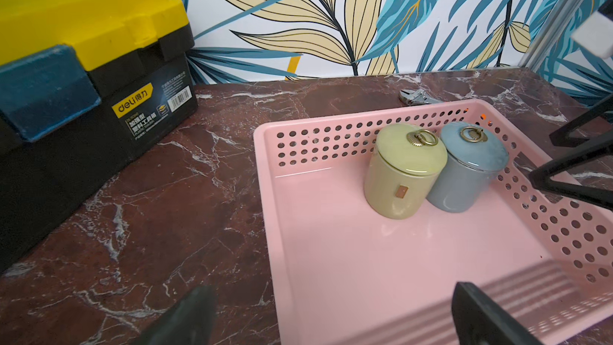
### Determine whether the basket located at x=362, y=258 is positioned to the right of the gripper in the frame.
yes

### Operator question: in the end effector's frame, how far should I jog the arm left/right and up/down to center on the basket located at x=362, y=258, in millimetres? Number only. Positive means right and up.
[33, -139]

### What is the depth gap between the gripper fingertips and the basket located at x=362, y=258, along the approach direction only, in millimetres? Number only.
137

